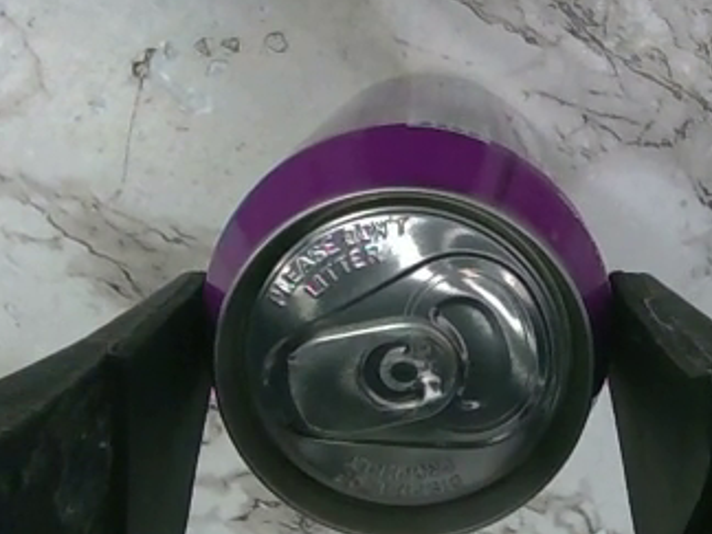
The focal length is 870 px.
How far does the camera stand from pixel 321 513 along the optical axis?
130mm

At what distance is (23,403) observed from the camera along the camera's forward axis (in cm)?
9.4

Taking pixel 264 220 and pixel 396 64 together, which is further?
pixel 396 64

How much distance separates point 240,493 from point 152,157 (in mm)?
102

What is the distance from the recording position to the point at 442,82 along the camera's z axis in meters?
0.22

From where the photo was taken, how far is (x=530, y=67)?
219mm

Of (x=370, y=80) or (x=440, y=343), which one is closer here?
(x=440, y=343)

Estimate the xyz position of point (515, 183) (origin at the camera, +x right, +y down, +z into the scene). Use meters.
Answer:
(0.023, -0.012, 0.123)

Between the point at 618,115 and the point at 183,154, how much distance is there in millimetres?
117

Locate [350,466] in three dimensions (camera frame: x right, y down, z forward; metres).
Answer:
(0.000, 0.028, 0.128)

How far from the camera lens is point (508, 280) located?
0.12 m

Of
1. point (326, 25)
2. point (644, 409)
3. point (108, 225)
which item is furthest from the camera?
point (108, 225)

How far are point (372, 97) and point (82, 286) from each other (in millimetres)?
99

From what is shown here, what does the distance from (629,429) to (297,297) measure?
0.05m

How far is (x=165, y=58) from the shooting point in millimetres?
230

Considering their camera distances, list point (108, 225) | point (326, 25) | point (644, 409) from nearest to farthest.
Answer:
point (644, 409) → point (326, 25) → point (108, 225)

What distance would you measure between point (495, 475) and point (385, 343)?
0.03 m

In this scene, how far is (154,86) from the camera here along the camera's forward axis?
232 millimetres

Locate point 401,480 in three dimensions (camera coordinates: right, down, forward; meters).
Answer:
(0.007, 0.030, 0.128)

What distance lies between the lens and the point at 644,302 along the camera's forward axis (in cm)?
12.2

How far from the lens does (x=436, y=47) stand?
22.1 cm

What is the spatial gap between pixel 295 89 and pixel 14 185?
0.270 feet

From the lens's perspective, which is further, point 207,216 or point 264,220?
point 207,216
